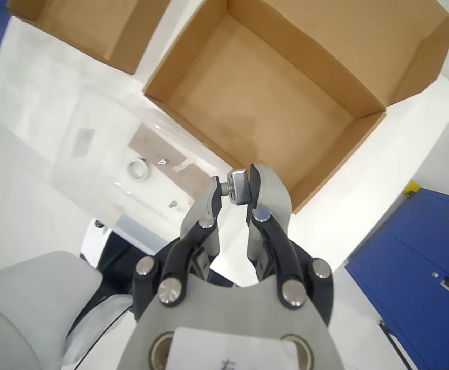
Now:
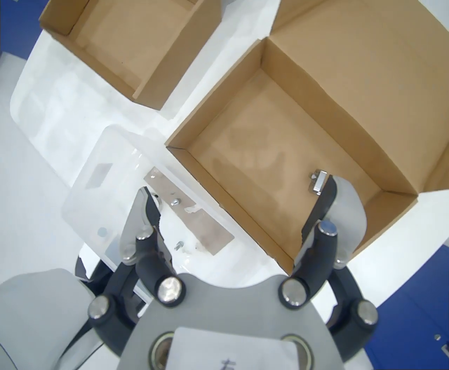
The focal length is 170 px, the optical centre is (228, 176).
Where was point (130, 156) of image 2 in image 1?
[112, 125]
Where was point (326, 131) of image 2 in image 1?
[296, 68]
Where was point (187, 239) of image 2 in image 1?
[180, 197]
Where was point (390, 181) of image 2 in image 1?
[360, 104]
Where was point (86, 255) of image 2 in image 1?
[89, 250]
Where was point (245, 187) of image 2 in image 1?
[226, 135]
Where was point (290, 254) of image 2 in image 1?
hidden
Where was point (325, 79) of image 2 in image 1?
[284, 11]
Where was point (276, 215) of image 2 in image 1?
[260, 157]
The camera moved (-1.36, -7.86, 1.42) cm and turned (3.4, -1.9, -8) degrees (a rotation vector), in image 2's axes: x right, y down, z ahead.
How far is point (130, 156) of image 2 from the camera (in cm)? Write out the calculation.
In image 1: (112, 125)
Lens distortion: too large to triangulate
Depth ≈ 34.3 cm
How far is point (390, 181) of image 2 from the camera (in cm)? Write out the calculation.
In image 1: (360, 104)
Lens distortion: too large to triangulate
Depth ≈ 25.4 cm
